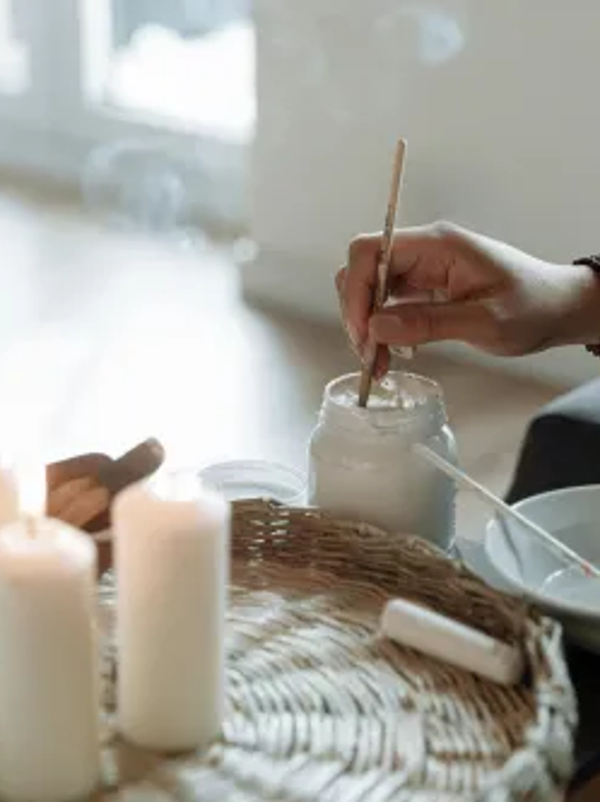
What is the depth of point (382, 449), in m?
1.117
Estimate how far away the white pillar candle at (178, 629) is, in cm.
88.4
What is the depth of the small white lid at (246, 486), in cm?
124.3
